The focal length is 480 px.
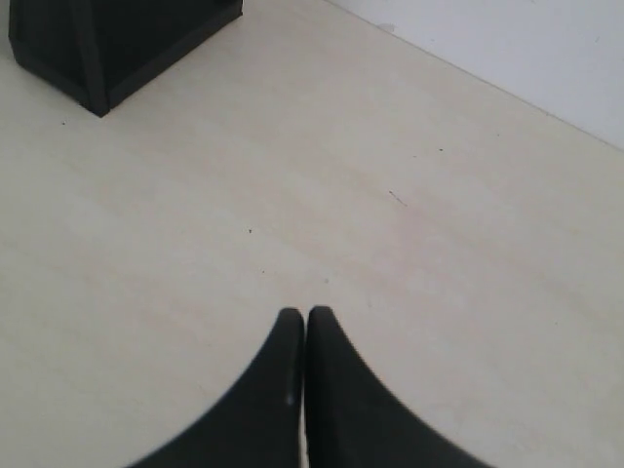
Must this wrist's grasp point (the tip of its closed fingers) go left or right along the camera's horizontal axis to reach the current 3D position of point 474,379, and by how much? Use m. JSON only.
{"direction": "right", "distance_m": 0.129}

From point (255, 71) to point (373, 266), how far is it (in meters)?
0.259

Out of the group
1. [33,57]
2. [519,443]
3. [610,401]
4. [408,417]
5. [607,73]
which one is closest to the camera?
[408,417]

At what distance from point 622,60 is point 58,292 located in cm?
57.7

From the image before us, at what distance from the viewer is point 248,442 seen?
64 millimetres

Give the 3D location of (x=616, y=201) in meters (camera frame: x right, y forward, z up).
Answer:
(0.337, 0.534, 0.015)

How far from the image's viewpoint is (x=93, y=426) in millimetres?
306

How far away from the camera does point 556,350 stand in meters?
0.409

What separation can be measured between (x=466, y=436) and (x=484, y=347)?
0.074m

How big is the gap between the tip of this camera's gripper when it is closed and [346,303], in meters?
0.277

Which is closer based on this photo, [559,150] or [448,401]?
[448,401]

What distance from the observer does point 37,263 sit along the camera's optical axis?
1.171 feet

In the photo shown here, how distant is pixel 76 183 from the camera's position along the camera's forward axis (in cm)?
40.3

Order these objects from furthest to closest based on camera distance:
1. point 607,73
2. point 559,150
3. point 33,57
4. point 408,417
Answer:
point 559,150, point 607,73, point 33,57, point 408,417

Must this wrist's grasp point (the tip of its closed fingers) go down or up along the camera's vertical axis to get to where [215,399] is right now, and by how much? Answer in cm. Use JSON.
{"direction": "down", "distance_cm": 9.4}

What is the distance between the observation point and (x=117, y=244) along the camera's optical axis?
0.380 metres

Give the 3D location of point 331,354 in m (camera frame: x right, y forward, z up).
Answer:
(0.004, 0.091, -0.027)

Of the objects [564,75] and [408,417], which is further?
[564,75]

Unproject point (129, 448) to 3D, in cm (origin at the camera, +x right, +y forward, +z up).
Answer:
(-11.3, 30.3, -14.6)

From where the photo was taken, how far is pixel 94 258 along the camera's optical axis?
0.369m

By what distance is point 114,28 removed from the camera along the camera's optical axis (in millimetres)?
406

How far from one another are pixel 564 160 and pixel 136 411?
507 millimetres

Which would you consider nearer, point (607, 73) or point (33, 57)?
point (33, 57)

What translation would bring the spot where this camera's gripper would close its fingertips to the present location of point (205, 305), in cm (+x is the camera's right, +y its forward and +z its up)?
(-8.0, 24.6, -3.7)

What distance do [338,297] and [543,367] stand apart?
0.177 m

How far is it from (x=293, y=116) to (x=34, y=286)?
284 mm

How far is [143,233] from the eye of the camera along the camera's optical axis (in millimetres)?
389
